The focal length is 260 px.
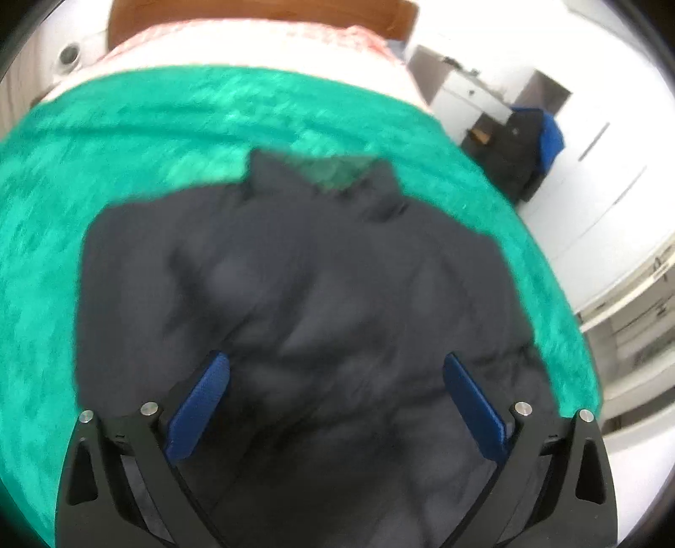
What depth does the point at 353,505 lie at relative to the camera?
0.13m

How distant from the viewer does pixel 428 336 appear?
21.7cm

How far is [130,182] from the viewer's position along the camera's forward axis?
0.26m

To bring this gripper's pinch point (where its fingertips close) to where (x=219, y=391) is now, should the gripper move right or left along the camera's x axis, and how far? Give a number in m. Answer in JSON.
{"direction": "left", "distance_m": 0.050}

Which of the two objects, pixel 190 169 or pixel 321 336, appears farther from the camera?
pixel 190 169

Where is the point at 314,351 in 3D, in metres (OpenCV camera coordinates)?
(-0.016, 0.048, 0.177)

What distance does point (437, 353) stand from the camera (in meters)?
0.21

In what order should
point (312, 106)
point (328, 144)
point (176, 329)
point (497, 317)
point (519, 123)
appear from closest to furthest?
point (176, 329) → point (497, 317) → point (328, 144) → point (312, 106) → point (519, 123)

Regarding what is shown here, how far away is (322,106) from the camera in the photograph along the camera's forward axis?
0.55m

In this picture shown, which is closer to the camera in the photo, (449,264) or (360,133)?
(449,264)

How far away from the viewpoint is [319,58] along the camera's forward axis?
34.60 inches

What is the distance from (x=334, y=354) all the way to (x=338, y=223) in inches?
5.24

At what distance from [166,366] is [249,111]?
0.51 metres

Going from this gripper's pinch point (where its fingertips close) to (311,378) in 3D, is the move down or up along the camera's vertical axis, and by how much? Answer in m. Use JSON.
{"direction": "down", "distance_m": 0.031}

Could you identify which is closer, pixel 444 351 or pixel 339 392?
pixel 339 392

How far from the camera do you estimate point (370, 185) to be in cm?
33.8

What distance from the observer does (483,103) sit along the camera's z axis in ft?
4.25

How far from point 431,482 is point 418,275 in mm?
193

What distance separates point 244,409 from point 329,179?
0.975 feet

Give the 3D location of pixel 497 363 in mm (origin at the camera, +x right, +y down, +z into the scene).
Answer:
(172, 87, 233)

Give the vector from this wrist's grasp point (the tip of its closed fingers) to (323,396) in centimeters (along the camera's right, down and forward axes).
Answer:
(-0.9, 4.3, 3.5)

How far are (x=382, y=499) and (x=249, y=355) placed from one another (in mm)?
147

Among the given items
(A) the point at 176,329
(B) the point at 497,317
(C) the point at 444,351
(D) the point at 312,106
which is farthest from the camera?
(D) the point at 312,106

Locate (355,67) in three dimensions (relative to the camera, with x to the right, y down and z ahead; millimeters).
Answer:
(91, -1052, 955)

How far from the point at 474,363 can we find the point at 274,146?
423mm

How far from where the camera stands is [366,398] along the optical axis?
0.17 m

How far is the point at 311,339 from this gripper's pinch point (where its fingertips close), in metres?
0.05
